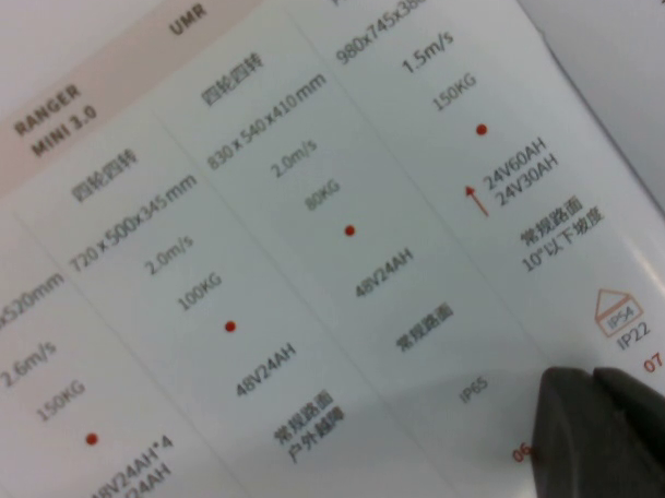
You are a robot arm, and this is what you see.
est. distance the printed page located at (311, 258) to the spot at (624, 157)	6.2 cm
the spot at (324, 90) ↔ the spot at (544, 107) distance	4.0 cm
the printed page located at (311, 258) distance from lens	11.3 cm
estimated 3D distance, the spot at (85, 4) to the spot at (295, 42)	3.5 cm
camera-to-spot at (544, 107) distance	12.1 cm
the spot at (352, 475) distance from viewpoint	11.3 cm
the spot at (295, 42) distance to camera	11.4 cm
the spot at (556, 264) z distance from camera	12.0 cm
